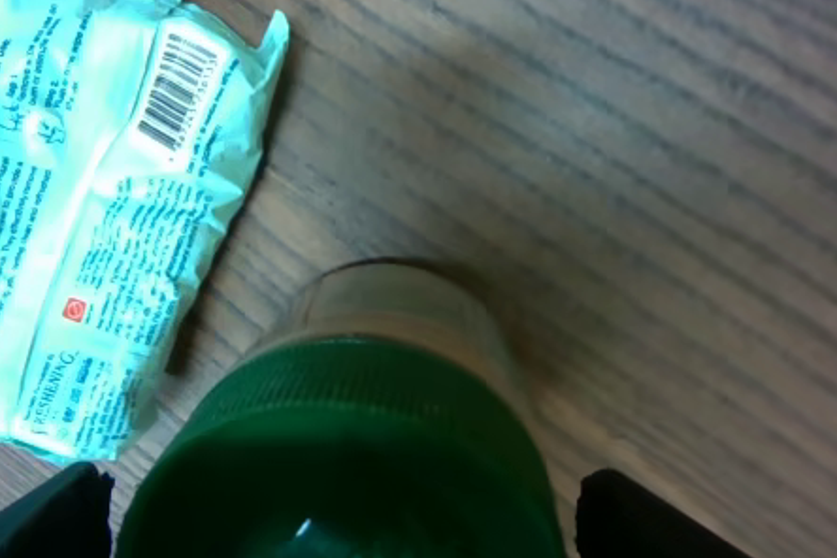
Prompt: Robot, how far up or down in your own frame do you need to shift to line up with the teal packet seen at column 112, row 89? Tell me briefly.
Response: 0.052 m up.

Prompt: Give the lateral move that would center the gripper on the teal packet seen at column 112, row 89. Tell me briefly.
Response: 0.056 m left.

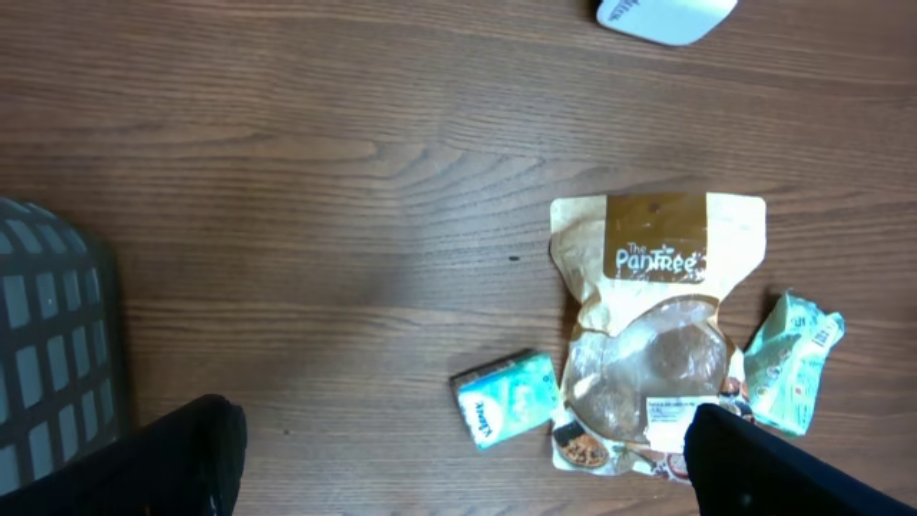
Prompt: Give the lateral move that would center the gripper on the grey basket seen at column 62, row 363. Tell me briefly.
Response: 0.204 m left.

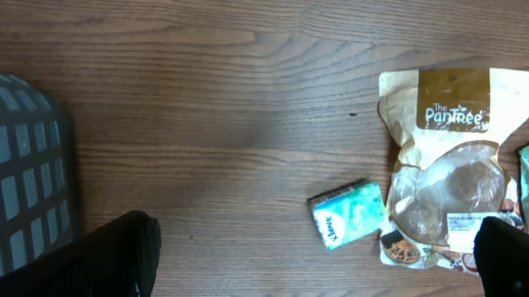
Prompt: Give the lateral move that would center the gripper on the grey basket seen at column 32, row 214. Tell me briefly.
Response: 0.200 m left.

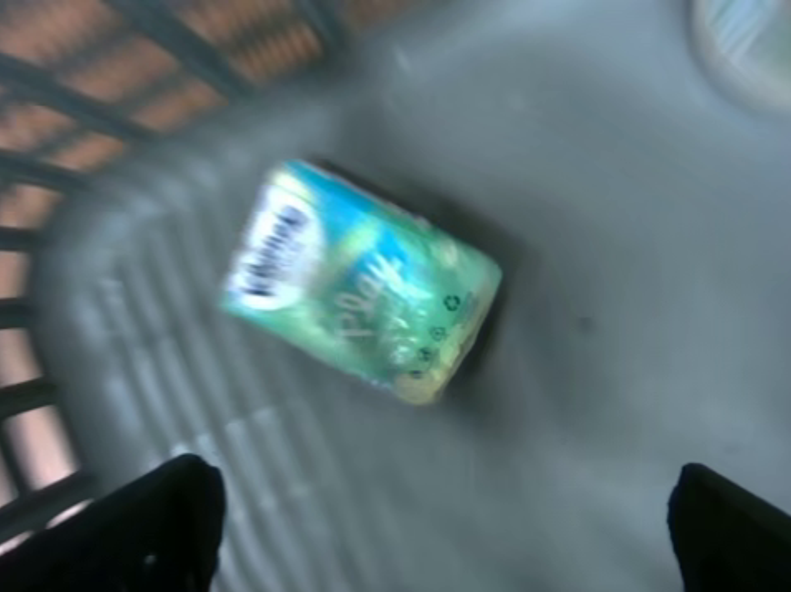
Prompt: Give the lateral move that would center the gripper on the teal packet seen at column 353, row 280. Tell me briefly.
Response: 0.026 m left.

